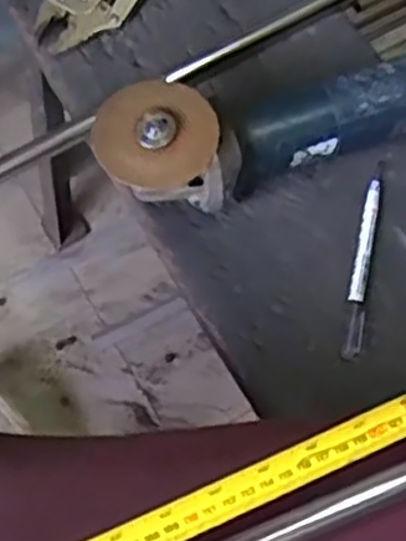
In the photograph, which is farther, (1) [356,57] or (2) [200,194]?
(1) [356,57]

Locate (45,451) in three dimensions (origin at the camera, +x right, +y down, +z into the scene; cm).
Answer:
(-9.2, 10.5, 46.7)

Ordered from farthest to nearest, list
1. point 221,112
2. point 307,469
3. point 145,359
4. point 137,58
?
1. point 145,359
2. point 137,58
3. point 221,112
4. point 307,469

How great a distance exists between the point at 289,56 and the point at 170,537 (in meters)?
0.48

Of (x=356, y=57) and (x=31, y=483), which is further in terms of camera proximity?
(x=356, y=57)

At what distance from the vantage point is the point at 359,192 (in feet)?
2.26

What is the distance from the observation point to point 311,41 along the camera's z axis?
734 millimetres

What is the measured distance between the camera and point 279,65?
731 millimetres

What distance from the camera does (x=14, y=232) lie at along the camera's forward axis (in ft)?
3.64

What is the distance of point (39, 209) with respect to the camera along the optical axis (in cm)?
113.5

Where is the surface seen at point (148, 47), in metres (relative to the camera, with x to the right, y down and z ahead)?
(-0.048, -0.191, 0.742)

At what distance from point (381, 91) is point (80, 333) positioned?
1.809ft

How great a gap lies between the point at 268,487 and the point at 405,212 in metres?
0.35

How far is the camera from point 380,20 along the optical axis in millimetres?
1216

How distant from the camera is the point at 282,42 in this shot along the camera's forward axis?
733mm

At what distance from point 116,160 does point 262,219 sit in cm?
14.3

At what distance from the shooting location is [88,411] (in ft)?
3.35

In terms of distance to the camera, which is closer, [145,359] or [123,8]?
[123,8]

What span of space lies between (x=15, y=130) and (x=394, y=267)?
2.160 ft

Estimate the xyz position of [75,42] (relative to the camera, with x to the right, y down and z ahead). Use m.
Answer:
(-0.111, -0.195, 0.741)

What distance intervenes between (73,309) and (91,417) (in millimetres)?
147

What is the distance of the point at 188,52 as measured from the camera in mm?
735

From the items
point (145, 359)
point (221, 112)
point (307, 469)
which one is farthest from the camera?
point (145, 359)
